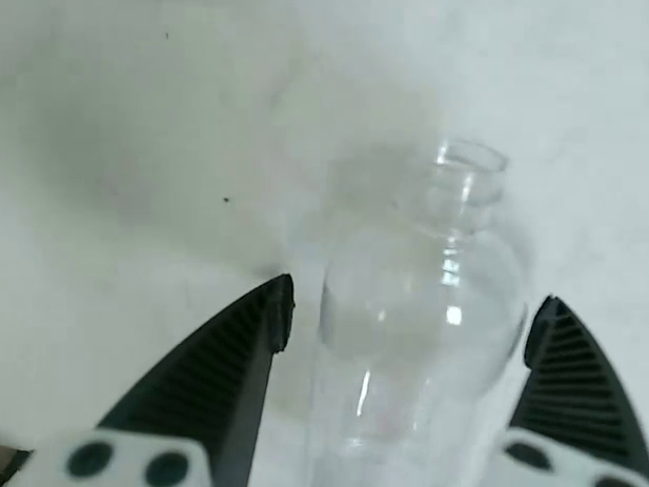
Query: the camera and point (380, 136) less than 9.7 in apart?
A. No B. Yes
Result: B. Yes
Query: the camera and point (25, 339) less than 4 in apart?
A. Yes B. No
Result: B. No
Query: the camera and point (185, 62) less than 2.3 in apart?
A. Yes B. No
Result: B. No
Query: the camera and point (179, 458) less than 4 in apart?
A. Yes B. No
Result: A. Yes
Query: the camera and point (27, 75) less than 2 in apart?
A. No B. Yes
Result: A. No
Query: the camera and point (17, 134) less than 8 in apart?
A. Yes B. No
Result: A. Yes
